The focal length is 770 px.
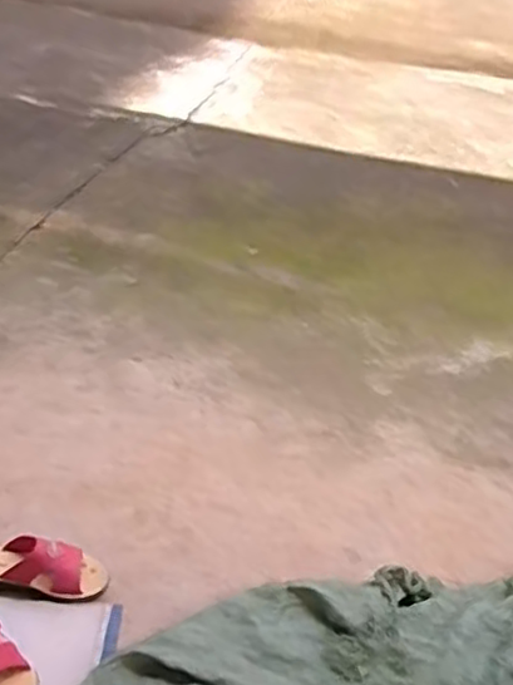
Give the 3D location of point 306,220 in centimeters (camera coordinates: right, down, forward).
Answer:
(14.6, -36.1, 236.6)

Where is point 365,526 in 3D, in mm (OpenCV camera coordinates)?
(189, 318, 1327)

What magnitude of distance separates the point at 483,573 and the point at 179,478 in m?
0.54

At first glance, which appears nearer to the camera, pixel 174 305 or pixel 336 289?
pixel 174 305

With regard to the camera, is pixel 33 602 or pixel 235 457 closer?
pixel 33 602

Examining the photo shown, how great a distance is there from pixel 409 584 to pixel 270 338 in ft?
2.39

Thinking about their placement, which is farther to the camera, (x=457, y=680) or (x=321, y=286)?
(x=321, y=286)

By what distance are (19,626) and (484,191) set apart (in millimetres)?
2281

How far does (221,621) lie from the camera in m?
1.10

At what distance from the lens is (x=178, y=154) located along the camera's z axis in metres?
2.77

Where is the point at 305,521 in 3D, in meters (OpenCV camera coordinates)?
(0.084, 0.307, 1.309)

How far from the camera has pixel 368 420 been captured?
1575 mm

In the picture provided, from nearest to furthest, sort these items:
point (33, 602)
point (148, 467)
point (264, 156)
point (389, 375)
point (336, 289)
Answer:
point (33, 602) → point (148, 467) → point (389, 375) → point (336, 289) → point (264, 156)

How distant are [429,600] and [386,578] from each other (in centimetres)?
7.0

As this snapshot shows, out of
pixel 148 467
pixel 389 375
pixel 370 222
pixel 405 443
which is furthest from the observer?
pixel 370 222

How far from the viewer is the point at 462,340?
1911 mm

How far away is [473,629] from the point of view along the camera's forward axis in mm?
1133

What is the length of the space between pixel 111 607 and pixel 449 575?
1.832 feet

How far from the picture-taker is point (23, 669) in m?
0.95

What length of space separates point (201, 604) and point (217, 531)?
153 millimetres

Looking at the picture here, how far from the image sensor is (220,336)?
175.7 centimetres

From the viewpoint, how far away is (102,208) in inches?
89.94

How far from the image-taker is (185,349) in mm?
1697
